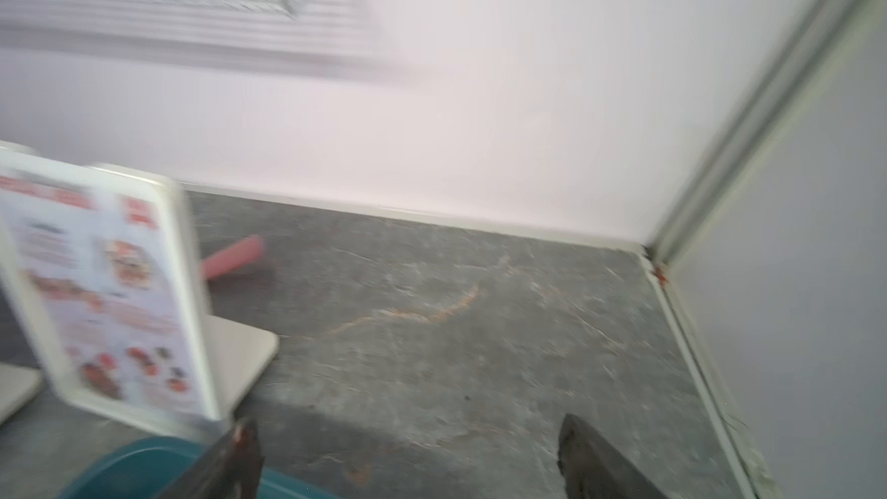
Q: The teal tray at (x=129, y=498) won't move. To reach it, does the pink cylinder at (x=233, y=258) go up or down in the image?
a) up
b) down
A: b
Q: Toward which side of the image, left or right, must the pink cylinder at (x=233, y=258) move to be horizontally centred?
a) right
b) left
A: a
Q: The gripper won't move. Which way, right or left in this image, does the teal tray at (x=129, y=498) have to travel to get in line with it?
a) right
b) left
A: a
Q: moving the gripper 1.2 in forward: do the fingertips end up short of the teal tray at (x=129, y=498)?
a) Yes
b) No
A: a
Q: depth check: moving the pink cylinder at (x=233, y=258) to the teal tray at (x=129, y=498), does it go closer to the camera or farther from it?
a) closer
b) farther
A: a
